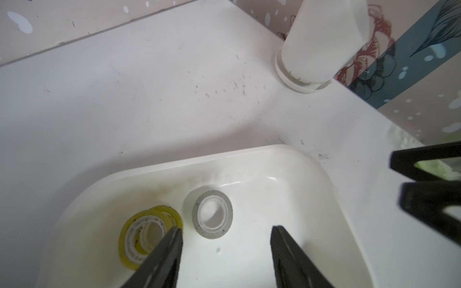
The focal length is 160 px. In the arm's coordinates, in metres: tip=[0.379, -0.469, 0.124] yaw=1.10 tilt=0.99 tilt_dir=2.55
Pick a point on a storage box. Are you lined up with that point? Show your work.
Storage box: at (224, 156)
Spot straight below the gripper: (212, 234)
Error right in the image ≈ 0.004 m
Error up in the image ≈ 0.064 m
Image right, in the arm's axes = (cos(yaw), sin(yaw)) = (cos(1.10), sin(1.10)) = (0.454, 0.891)
Image up, in the arm's axes = (-sin(yaw), cos(yaw)) = (-0.891, 0.454)
Move = error right × image right + error up × image up = 0.004 × (0.454, 0.891) + 0.064 × (-0.891, 0.454) = (-0.055, 0.033) m
New position = tip + move = (0.379, -0.469) + (-0.055, 0.033) = (0.324, -0.436) m
Distance to move = √((-0.055)² + 0.033²) = 0.064 m
Lined up (within 0.02 m)? 0.064 ≥ 0.02, so no
